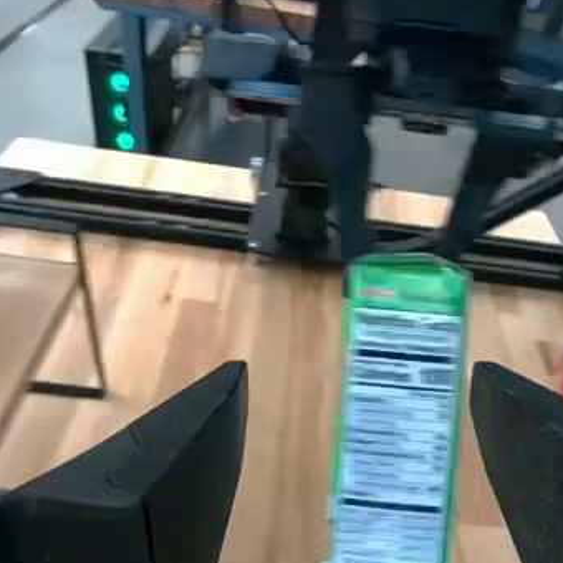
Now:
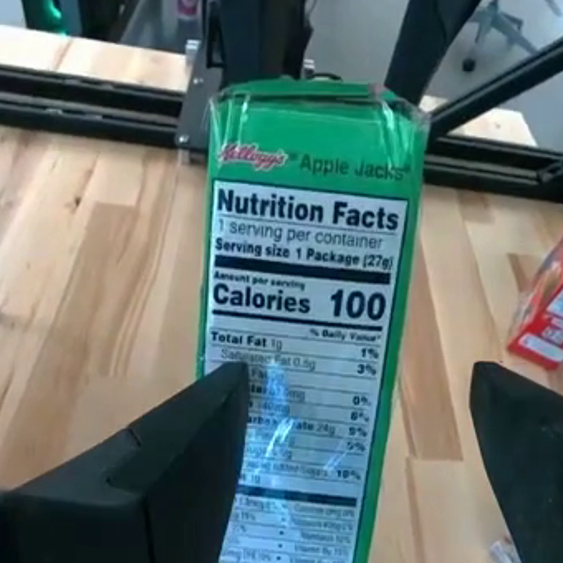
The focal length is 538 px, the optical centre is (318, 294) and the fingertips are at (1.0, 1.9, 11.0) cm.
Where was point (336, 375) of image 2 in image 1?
[424, 421]
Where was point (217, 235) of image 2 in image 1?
[357, 337]
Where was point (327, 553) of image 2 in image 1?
[424, 551]
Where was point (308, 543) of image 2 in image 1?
[411, 543]
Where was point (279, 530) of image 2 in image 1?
[392, 539]
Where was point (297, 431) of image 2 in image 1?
[399, 459]
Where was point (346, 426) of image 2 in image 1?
[431, 455]
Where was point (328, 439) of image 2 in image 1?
[420, 464]
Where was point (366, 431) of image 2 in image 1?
[443, 458]
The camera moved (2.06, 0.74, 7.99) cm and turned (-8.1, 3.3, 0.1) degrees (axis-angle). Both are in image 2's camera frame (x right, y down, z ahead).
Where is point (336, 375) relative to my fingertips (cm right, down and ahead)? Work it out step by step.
Match in image 1: (424, 421)
Lens distortion: small
Without the rotation = (424, 421) rotated by (8.1, -3.3, -0.1) degrees = (390, 342)
Shift in x = 390 - 336 = 54 px
Pixels from centre = 390 - 318 = 72 px
Depth = (focal length * move right - pixels from centre * move ahead) / shift = (538 * 2.06 - 72 * 7.99) / 54 = (1108.28 - 575.28) / 54 = 533 / 54 = 9.9 cm
Right of the camera = (x - centre x) * depth / focal length = (336 - 318) * 9.9 / 538 = 0.3 cm
Down from the camera = (y - centre y) * depth / focal length = (375 - 294) * 9.9 / 538 = 1.5 cm
From the fingertips = (right, down, depth) - fingertips = (0.3, 1.5, 9.9) - (1.0, 1.9, 11.0) = (-0.7, -0.4, -1.1) cm
Between the fingers? yes
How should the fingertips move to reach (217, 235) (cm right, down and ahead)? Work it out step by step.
Match in image 1: (357, 337)
Lens distortion: small
Without the rotation = (357, 337) rotated by (8.1, -3.3, -0.1) degrees = (326, 261)
Shift in x = 326 - 217 = 109 px
Pixels from centre = 326 - 318 = 8 px
Depth = (focal length * move right - pixels from centre * move ahead) / shift = (538 * 2.06 - 8 * 7.99) / 109 = (1108.28 - 63.92) / 109 = 1044.36 / 109 = 9.6 cm
Right of the camera = (x - centre x) * depth / focal length = (217 - 318) * 9.6 / 538 = -1.8 cm
Down from the camera = (y - centre y) * depth / focal length = (235 - 294) * 9.6 / 538 = -1.1 cm
From the fingertips = (right, down, depth) - fingertips = (-1.8, -1.1, 9.6) - (1.0, 1.9, 11.0) = (-2.8, -3.0, -1.4) cm
Between the fingers? no
